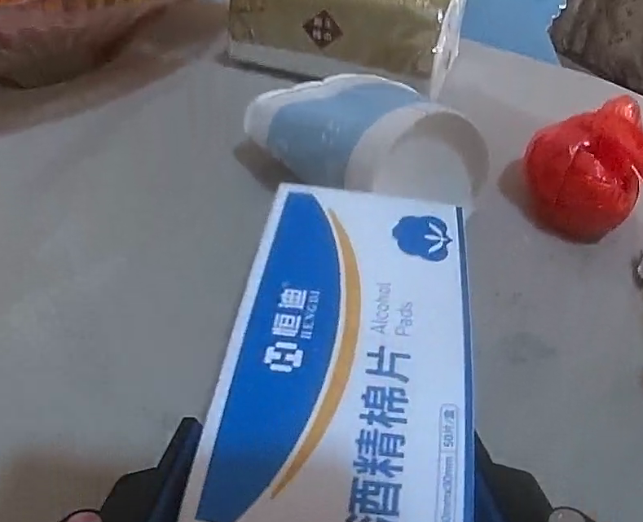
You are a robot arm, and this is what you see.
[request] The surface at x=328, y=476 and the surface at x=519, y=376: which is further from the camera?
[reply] the surface at x=519, y=376
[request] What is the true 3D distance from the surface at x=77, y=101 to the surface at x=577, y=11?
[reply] 205.8 cm
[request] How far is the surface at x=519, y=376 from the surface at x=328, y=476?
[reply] 8.3 cm
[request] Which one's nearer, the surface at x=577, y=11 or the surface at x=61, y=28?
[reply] the surface at x=61, y=28
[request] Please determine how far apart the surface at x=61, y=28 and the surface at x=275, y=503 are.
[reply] 22.1 cm
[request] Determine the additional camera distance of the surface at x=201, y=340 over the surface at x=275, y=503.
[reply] 6.4 cm
